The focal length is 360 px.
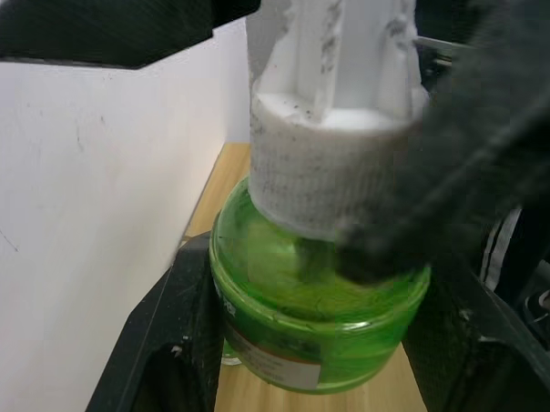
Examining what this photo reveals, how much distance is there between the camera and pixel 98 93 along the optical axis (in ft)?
0.81

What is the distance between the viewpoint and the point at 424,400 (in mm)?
69

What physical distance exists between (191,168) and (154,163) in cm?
10.0

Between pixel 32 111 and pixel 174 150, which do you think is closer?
pixel 32 111

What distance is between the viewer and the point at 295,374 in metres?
0.07

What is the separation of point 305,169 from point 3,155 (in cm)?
18.8

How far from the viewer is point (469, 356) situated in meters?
0.06

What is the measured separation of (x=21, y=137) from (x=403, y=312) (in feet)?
0.67

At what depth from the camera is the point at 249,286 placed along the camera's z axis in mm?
62

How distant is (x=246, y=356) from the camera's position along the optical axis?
70 millimetres

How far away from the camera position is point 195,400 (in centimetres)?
6.1

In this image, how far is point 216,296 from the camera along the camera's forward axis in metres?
0.07

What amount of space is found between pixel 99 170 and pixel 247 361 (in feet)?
0.73

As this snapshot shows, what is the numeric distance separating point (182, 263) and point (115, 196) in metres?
0.23

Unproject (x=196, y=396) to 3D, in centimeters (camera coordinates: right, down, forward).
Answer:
(-1.3, 3.2, 6.0)

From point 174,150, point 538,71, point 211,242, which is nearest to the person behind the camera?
point 538,71

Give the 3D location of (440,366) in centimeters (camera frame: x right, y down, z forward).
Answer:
(3.0, 2.9, 6.4)

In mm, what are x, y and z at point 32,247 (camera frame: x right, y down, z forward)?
(-133, 23, 196)

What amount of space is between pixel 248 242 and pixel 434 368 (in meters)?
0.04

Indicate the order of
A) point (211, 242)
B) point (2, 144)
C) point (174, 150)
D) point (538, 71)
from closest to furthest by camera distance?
point (538, 71) < point (211, 242) < point (2, 144) < point (174, 150)

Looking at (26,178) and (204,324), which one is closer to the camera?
(204,324)

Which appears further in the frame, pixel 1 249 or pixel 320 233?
pixel 1 249

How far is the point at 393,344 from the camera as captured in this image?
67 millimetres
